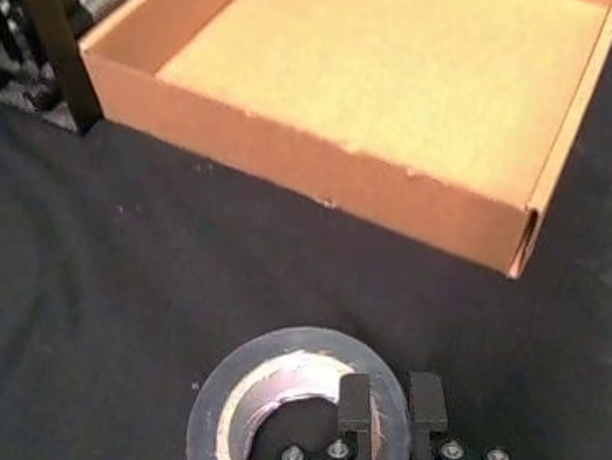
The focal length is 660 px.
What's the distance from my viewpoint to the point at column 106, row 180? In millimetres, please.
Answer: Approx. 283 millimetres
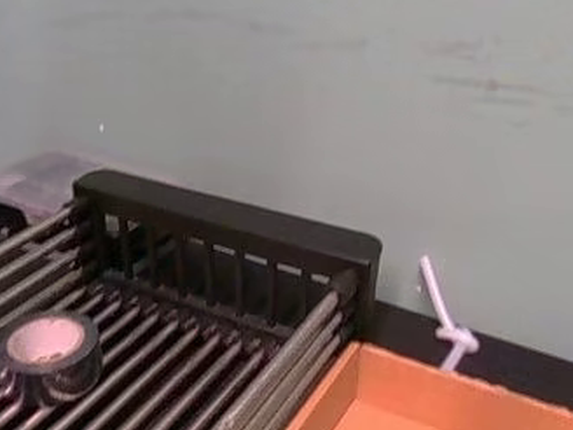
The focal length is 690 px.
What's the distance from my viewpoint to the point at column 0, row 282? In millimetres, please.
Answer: Approx. 403 millimetres
